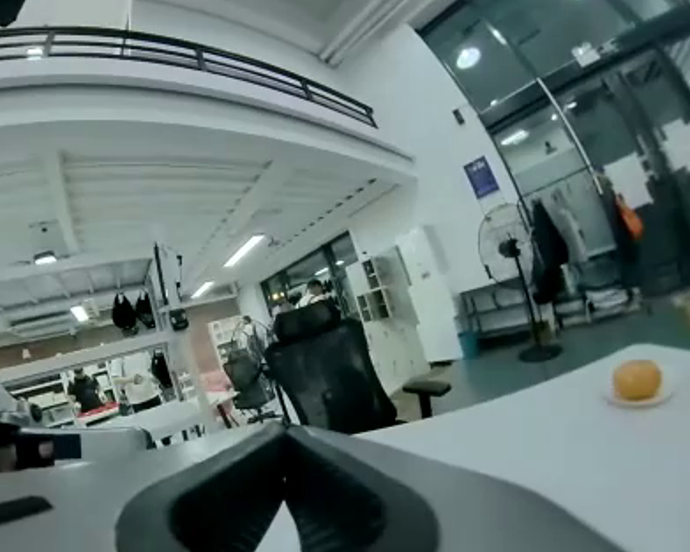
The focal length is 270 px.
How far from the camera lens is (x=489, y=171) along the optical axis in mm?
2994

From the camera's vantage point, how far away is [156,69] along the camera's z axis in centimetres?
117.7

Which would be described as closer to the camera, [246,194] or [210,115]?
[210,115]

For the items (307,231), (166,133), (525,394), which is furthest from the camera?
(307,231)

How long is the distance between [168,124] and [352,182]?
276.5cm

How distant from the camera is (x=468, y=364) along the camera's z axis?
2.819 m

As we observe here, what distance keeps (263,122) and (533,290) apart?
303.9 cm

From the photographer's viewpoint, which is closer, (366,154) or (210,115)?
(210,115)

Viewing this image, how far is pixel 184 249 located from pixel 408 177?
3.355m

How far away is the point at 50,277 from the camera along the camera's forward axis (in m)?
0.783

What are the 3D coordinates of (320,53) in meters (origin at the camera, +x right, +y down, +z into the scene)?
(-0.224, -3.547, 3.628)

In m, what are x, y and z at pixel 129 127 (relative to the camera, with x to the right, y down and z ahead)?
(-1.180, -0.901, 1.120)

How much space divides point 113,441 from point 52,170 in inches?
79.39

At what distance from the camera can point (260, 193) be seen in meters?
2.781

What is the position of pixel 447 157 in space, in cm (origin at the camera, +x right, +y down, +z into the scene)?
(133.0, -149.0, 329.1)

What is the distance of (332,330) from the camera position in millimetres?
1338

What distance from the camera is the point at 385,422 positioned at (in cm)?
116.9

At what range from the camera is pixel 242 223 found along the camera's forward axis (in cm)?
319.0

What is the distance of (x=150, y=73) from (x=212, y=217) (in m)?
2.076

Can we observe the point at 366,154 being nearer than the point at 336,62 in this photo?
Yes

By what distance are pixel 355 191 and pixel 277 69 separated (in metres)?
2.064

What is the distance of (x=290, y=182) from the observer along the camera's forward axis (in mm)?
3091

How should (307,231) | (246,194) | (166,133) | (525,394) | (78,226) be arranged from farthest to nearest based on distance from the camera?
(307,231), (246,194), (78,226), (166,133), (525,394)
